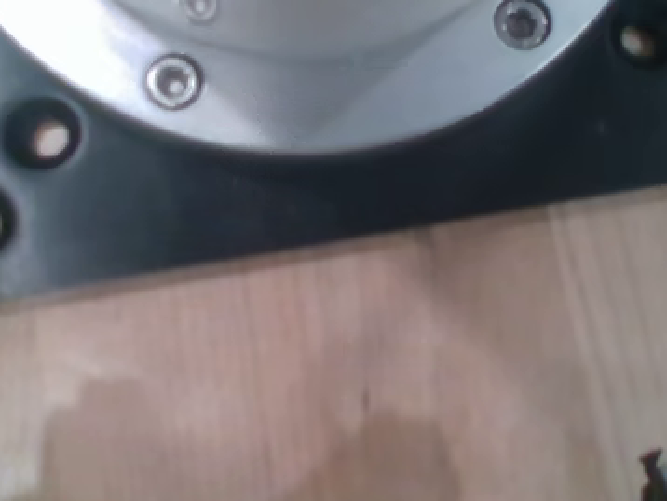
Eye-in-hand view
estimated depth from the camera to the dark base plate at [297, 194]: 17.7 cm
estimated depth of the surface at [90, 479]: 17.7 cm
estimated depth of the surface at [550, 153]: 17.8 cm
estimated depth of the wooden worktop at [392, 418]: 17.9 cm
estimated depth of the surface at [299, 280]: 18.0 cm
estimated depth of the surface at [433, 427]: 17.9 cm
